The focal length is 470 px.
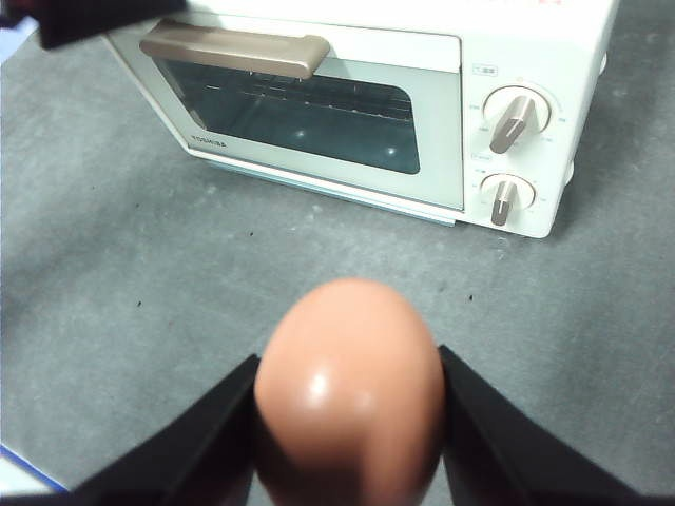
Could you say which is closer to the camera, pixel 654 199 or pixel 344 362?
pixel 344 362

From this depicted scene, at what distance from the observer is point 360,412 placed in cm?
8.6

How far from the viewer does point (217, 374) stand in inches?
15.58

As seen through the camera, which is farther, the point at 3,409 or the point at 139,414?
the point at 3,409

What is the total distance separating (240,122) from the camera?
1.683ft

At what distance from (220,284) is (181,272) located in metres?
0.046

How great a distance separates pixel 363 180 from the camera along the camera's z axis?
0.407 meters

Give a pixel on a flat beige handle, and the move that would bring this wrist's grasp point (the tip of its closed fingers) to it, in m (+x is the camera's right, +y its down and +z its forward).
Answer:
[237, 50], offset (-0.068, -0.155, 0.173)

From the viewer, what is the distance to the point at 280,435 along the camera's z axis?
3.53 inches

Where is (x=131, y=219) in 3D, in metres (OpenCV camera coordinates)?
(-0.227, -0.034, 0.506)

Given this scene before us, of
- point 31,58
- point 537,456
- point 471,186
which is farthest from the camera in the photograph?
point 31,58

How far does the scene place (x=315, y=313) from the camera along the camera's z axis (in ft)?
0.324

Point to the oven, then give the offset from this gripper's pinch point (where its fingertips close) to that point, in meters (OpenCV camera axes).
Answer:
[359,117], offset (0.012, -0.165, 0.356)

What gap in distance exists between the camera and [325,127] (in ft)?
1.584

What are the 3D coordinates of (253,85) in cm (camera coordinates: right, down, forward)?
(-10.0, -18.0, 51.8)

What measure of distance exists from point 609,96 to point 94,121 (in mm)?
591

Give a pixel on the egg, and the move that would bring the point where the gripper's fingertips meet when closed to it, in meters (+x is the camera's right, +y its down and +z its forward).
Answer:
(347, 393), offset (-0.001, -0.004, -0.036)

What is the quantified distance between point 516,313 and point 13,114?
0.703m

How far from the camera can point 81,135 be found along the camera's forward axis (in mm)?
601

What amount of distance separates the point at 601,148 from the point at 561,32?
238 millimetres
